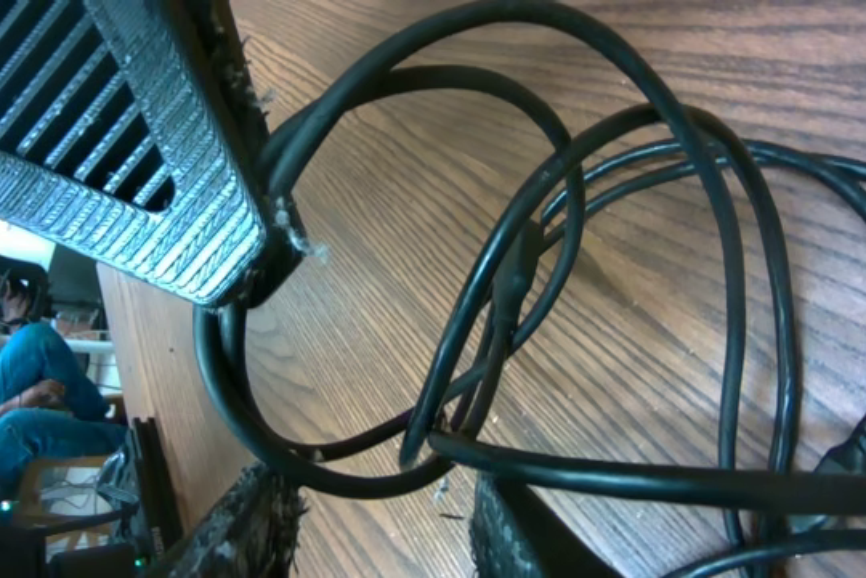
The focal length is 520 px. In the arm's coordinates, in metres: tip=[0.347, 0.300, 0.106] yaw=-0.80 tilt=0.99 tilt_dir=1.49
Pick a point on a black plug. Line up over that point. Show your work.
Black plug: pixel (855, 456)
Spot straight below the gripper: (392, 477)
Gap right in the picture ~ 0.057 m
Gap up in the picture ~ 0.001 m
Picture right, in the arm's axes = (cos(yaw), sin(yaw)) = (cos(-0.80), sin(-0.80)) = (0.697, -0.717)
Picture up, in the arm's axes = (-sin(yaw), cos(yaw)) = (0.717, 0.697)
Move = gap right * picture right + gap up * picture up = 0.057 * (0.697, -0.717) + 0.001 * (0.717, 0.697) = (0.040, -0.040) m
New position = tip + move = (0.347, 0.300) + (0.040, -0.040) = (0.387, 0.260) m
Length of the move = sqrt(0.040**2 + (-0.040)**2) = 0.057 m
Lined up before moving (within 0.02 m)? 0.057 >= 0.02, so no
